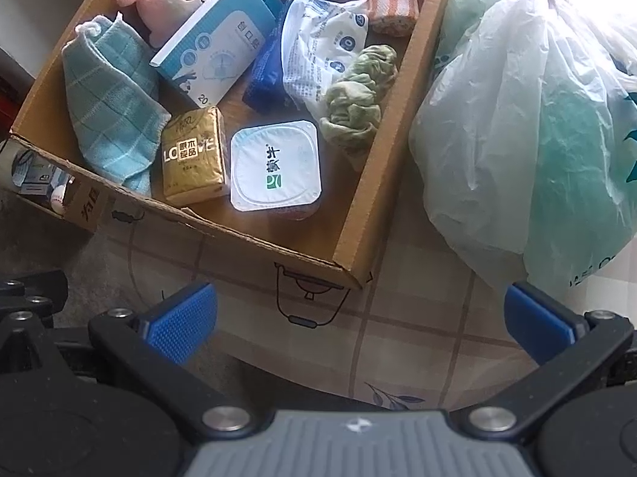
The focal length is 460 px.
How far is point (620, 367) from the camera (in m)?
0.09
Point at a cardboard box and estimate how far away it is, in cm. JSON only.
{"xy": [406, 102], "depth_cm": 26.6}
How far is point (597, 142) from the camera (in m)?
0.23
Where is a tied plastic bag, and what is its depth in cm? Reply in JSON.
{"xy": [552, 102], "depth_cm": 23.2}
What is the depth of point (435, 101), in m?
0.27
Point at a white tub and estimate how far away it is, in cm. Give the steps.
Pixel: (275, 166)
Edges: (230, 170), (319, 161)
Apparent span = √((319 - 230)² + (170 - 161)²) = 89 px
Physical span ≈ 6.4 cm
Distance from the camera = focal length · physical span / apparent span = 460 · 6.4 / 89 = 33.1 cm
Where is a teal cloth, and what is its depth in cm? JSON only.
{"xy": [116, 109], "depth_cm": 34.0}
